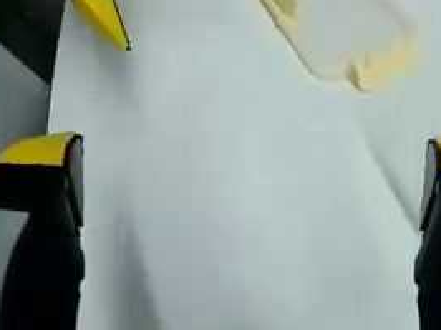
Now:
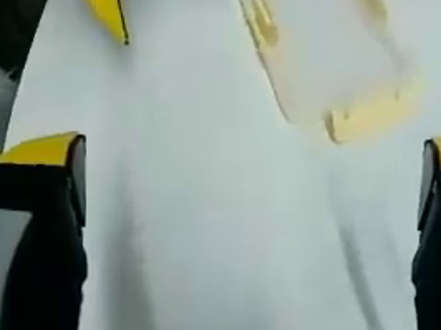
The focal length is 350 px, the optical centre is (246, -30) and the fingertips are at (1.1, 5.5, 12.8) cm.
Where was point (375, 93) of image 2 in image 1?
[388, 46]
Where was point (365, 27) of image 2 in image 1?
out of view
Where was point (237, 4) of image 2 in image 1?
out of view
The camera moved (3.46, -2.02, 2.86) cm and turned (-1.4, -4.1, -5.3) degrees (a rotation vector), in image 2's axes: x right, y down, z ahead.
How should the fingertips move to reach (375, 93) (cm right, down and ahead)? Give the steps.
Same point in image 1: (388, 46)
Lens distortion: too large to triangulate
Depth by eye ~ 22.9 cm
Right of the camera ~ 9.3 cm
Down from the camera ~ 8.8 cm
Offset = (right, down, depth) - fingertips = (9.3, 8.8, 22.9) - (1.1, 5.5, 12.8) = (8.2, 3.3, 10.1) cm
Is that point where the fingertips would close? no
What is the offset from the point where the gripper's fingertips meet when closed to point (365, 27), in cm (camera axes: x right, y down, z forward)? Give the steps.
Same point in image 1: out of view, so can't triangulate
Depth by eye ~ 28.7 cm
Right of the camera ~ 10.2 cm
Down from the camera ~ 4.9 cm
Offset = (right, down, depth) - fingertips = (10.2, 4.9, 28.7) - (1.1, 5.5, 12.8) = (9.1, -0.6, 15.9) cm
Is that point where the fingertips would close? no
